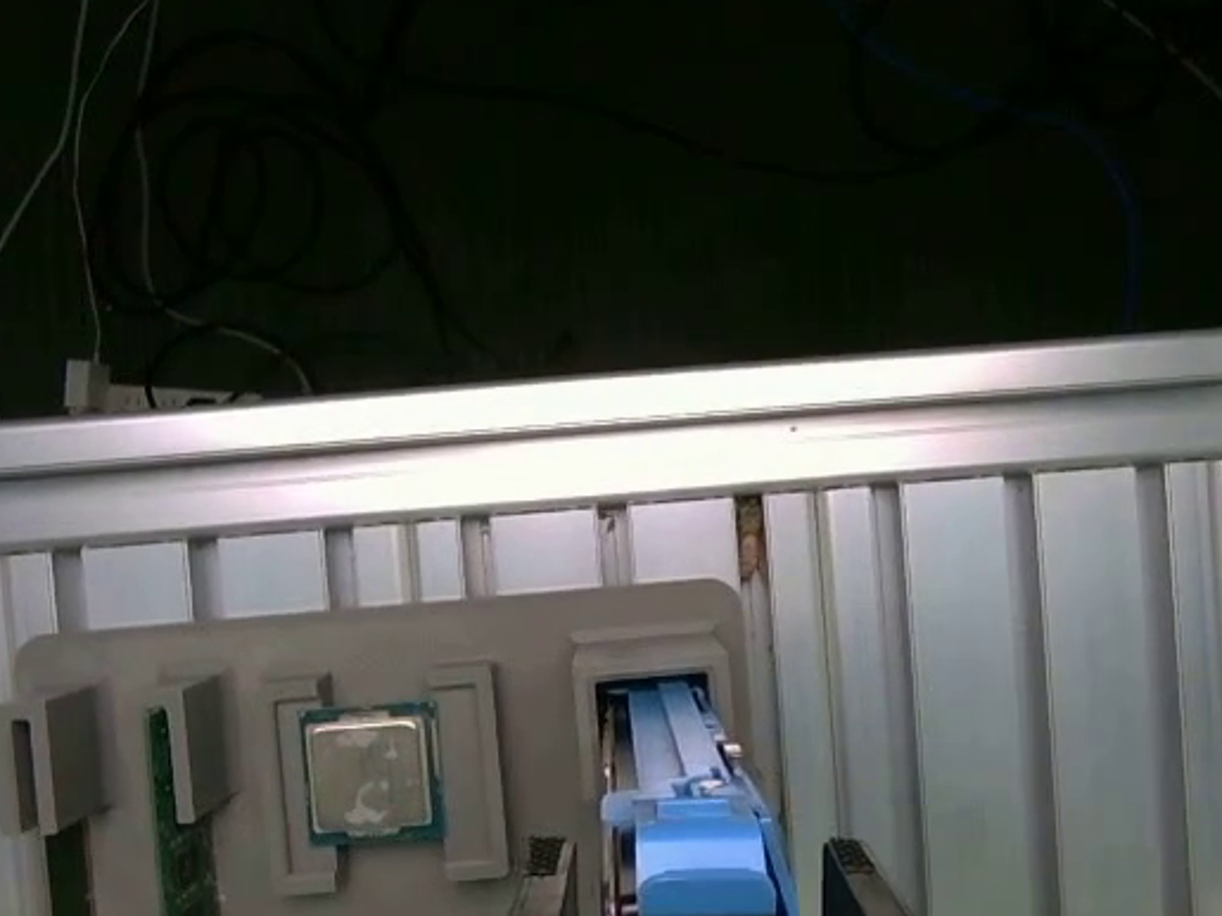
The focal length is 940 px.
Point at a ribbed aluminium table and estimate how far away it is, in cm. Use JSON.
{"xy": [1028, 646], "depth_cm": 27.6}
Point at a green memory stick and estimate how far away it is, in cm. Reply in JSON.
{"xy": [181, 860], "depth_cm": 24.5}
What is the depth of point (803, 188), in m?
1.101
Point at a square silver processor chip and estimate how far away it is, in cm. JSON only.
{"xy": [376, 772], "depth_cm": 25.1}
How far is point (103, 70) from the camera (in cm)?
109.2
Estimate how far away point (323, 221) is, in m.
1.092
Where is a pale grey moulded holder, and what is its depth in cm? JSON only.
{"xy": [129, 670], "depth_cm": 26.0}
